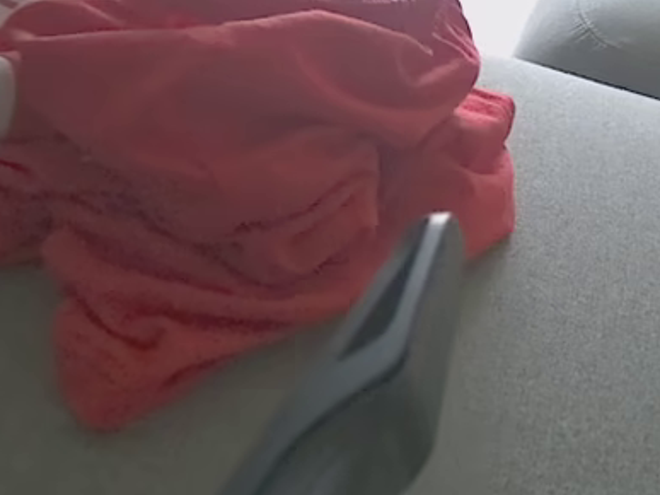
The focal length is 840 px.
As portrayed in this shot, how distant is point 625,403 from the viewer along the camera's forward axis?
0.287m

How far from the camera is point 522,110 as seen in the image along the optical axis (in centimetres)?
43.3

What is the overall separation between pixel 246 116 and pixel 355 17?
5.8 cm

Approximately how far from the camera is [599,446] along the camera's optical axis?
0.901 ft

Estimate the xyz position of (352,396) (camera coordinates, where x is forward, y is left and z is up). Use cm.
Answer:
(8.7, -0.2, -1.4)

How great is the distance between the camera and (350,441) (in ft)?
0.278

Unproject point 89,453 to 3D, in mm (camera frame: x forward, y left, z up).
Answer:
(271, 62, -54)

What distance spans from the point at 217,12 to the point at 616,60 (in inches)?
17.43

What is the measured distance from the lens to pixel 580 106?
445mm

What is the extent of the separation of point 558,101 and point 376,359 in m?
0.383

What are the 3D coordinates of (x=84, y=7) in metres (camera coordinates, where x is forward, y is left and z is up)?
(0.293, 0.076, 0.077)

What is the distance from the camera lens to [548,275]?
33.1cm

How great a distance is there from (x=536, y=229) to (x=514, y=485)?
4.81 inches

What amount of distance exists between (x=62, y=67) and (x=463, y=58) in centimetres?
13.4

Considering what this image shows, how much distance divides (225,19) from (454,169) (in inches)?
3.93

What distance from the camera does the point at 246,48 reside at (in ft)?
0.869

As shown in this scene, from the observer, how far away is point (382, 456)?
0.087m

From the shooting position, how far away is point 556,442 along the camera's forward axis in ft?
0.903
